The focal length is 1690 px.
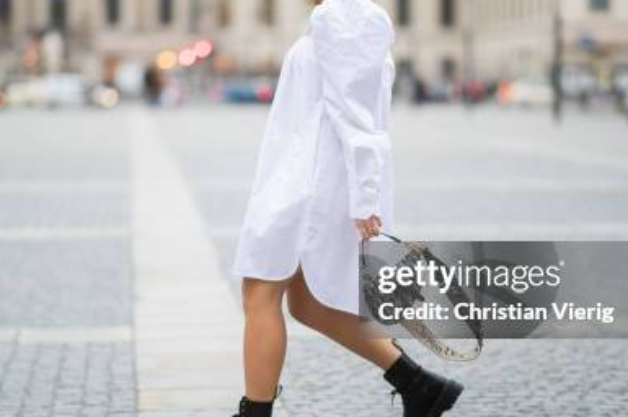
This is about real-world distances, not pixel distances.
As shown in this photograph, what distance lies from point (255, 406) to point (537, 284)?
99 cm

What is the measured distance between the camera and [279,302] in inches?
210

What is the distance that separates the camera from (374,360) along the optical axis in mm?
5607

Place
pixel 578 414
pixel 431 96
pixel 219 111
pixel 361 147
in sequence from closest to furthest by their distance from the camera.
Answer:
1. pixel 361 147
2. pixel 578 414
3. pixel 219 111
4. pixel 431 96

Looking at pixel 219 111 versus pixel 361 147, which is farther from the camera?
pixel 219 111

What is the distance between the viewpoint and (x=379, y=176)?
5.10m

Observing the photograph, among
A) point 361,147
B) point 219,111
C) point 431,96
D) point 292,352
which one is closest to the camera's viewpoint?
point 361,147

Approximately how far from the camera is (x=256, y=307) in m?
5.32

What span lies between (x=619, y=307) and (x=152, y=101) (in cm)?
6240

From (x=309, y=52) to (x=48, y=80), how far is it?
66479 mm

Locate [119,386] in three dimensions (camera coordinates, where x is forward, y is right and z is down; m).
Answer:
(6.88, -0.79, 0.73)

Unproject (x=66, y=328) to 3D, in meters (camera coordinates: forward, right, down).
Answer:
(8.48, -1.25, 0.60)

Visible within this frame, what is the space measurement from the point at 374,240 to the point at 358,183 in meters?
0.22

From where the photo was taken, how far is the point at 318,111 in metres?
5.22

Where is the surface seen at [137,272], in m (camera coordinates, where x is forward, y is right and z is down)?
(10.51, -1.10, 0.40)

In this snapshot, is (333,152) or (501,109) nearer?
(333,152)

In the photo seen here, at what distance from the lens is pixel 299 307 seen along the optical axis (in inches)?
215

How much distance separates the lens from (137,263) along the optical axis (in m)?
11.0

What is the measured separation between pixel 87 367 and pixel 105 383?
0.42 meters

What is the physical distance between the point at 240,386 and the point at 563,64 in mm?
72095

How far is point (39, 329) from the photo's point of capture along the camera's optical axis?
8.42m

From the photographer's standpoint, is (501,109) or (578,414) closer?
(578,414)

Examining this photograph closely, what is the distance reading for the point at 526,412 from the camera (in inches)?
254
